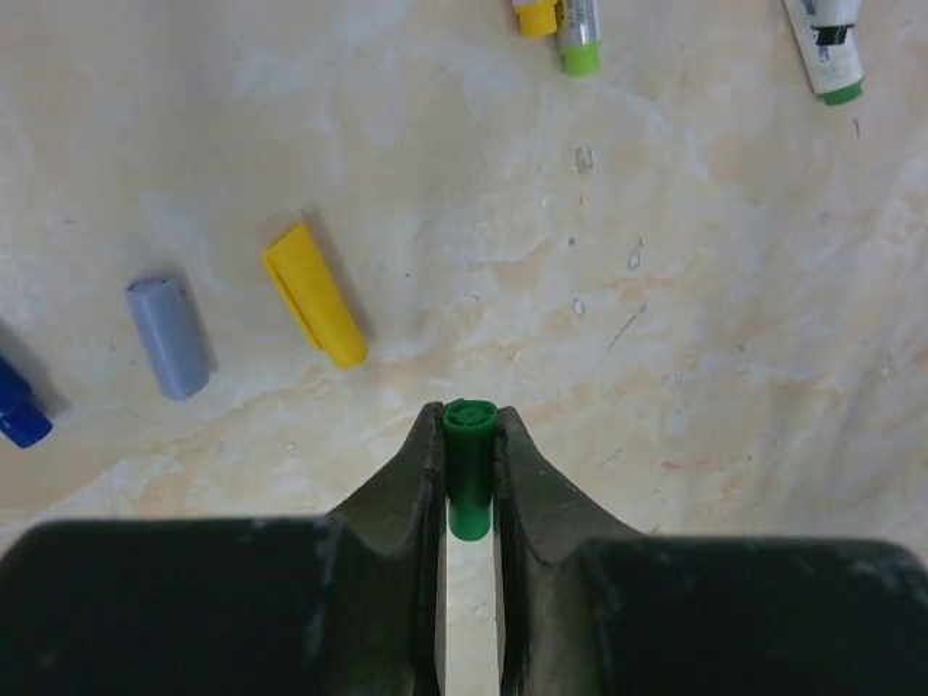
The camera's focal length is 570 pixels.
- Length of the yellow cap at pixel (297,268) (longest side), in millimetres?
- 41mm.
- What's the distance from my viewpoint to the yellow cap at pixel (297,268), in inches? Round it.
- 6in.
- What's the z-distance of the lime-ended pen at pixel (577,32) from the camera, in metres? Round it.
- 0.14m.
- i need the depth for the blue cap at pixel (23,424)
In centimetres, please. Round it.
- 14cm.
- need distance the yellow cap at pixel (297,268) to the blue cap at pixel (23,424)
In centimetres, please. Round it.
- 8cm.
